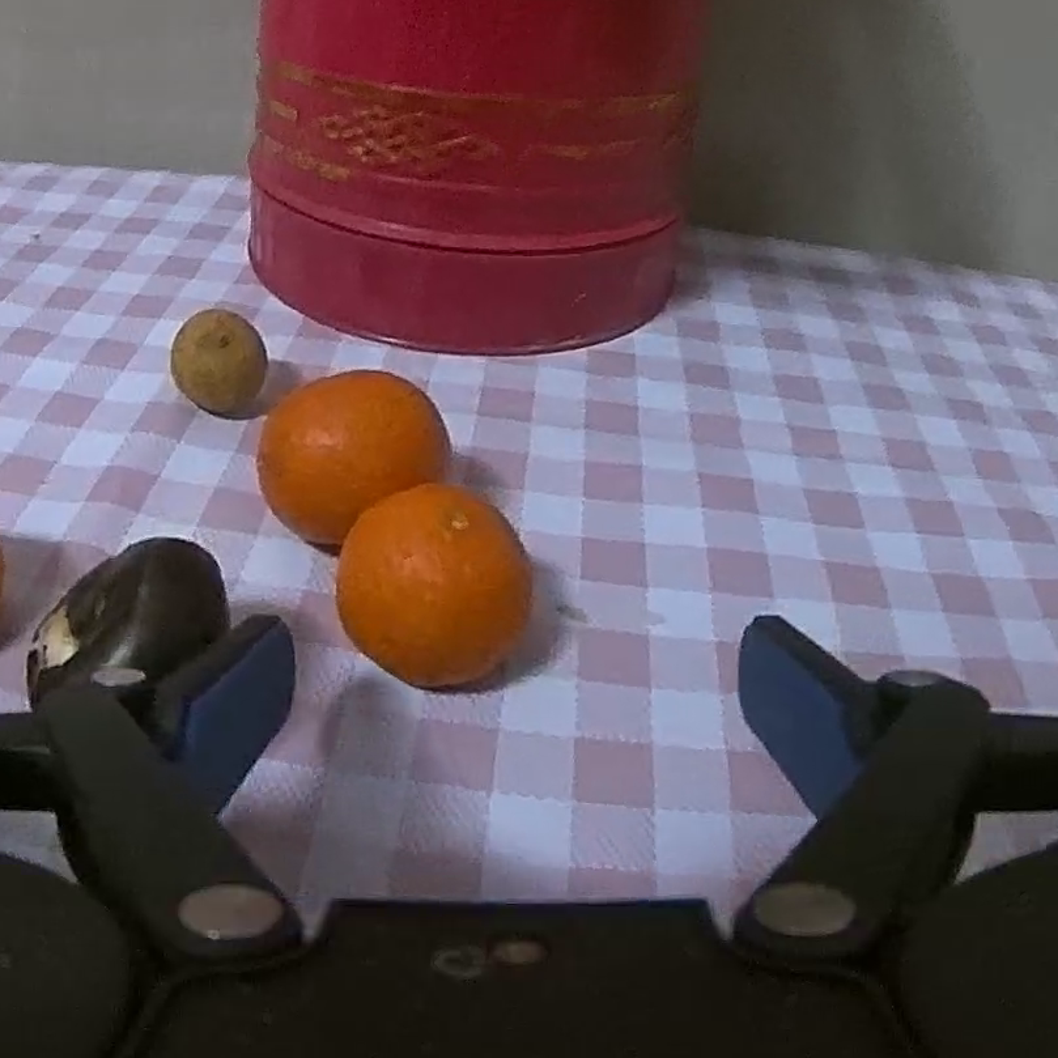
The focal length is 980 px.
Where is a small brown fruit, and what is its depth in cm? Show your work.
Pixel: (219, 362)
Edge pixels: (211, 415), (228, 309)
Span in the image = √((228 - 211)² + (415 - 309)²) = 107 px
Physical span ≈ 2.8 cm
Distance = focal length · physical span / span in the image = 980 · 2.8 / 107 = 25.6 cm
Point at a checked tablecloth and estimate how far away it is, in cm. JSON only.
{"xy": [872, 432], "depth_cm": 27.8}
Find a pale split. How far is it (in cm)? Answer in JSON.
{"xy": [59, 638], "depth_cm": 15.0}
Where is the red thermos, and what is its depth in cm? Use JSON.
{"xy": [474, 39], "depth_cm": 24.6}
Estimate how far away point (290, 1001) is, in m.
0.048
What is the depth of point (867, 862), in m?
0.062
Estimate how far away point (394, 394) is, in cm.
20.4
